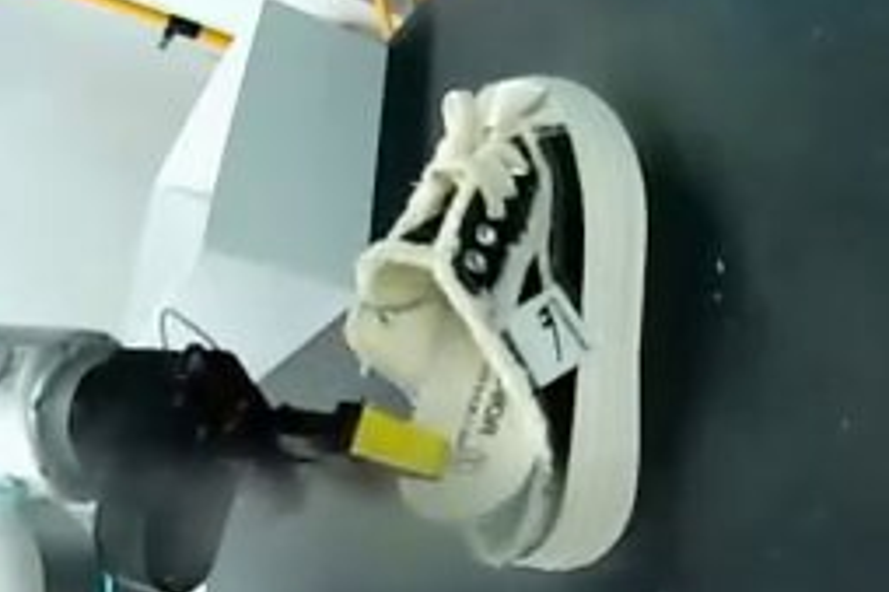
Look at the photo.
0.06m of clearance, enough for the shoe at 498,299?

No

